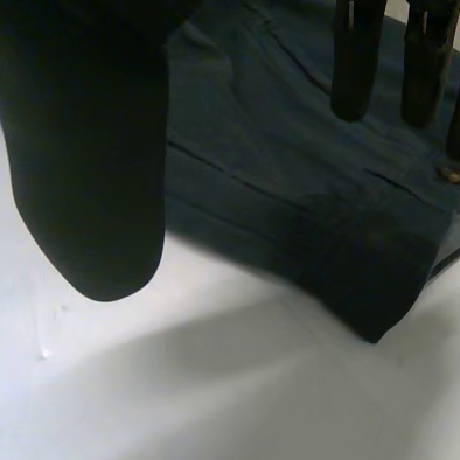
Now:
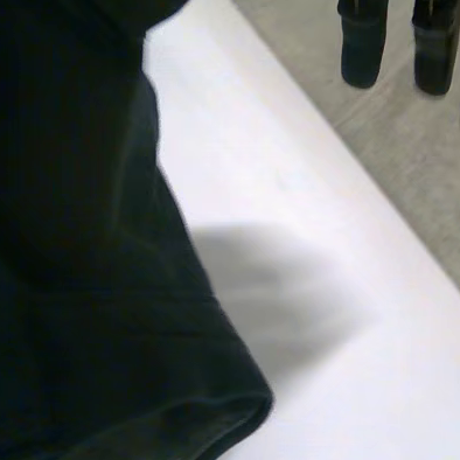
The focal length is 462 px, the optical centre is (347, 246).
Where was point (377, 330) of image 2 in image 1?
out of view
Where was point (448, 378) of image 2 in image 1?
out of view
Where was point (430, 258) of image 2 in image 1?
out of view
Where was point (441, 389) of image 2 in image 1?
out of view
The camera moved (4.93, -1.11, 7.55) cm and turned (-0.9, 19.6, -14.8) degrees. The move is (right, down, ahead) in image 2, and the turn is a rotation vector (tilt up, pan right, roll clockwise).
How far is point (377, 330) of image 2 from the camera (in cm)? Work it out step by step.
Match in image 1: out of view, so can't triangulate
Depth by eye ~ 31.1 cm
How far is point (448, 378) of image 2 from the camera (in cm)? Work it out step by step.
Match in image 1: out of view, so can't triangulate
Depth by eye ~ 35.0 cm
